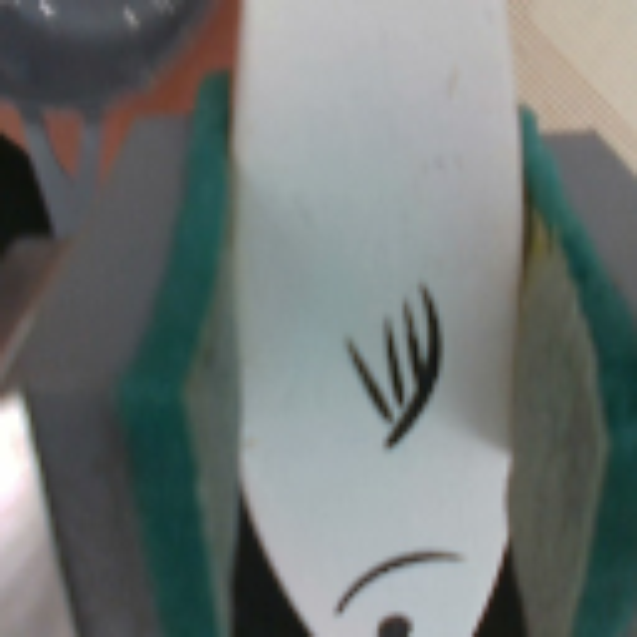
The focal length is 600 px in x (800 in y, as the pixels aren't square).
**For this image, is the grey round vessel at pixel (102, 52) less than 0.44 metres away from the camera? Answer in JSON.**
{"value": true}

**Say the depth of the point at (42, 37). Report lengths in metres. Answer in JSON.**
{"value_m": 0.203}

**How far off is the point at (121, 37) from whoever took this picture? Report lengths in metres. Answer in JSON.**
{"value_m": 0.206}

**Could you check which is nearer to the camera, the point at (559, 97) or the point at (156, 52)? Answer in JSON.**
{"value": "point at (156, 52)"}

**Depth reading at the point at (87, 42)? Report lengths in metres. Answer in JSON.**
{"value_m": 0.206}

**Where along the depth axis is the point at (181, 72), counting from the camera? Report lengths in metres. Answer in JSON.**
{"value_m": 0.205}

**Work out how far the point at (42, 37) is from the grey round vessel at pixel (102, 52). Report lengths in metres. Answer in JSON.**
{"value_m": 0.019}

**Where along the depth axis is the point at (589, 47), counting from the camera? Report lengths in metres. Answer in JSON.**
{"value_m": 0.228}

